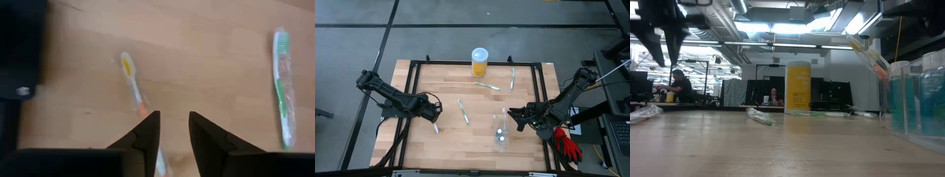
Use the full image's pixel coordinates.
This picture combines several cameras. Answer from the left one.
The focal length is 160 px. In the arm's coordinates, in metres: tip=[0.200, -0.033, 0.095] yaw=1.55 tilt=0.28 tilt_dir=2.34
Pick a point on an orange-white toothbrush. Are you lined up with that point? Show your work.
Orange-white toothbrush: pixel (133, 83)
Spot straight below the gripper: (151, 92)
Error right in the image ≈ -0.023 m
Error up in the image ≈ 0.013 m
Image right, in the arm's axes = (cos(yaw), sin(yaw)) = (cos(1.55), sin(1.55)) = (0.021, 1.000)
Image up, in the arm's axes = (-sin(yaw), cos(yaw)) = (-1.000, 0.021)
Move = error right × image right + error up × image up = -0.023 × (0.021, 1.000) + 0.013 × (-1.000, 0.021) = (-0.013, -0.023) m
Target = tip + move = (0.200, -0.033) + (-0.013, -0.023) = (0.187, -0.056) m
Distance to move = √((-0.013)² + (-0.023)²) = 0.026 m
Lined up (within 0.02 m)? 0.026 ≥ 0.02, so no
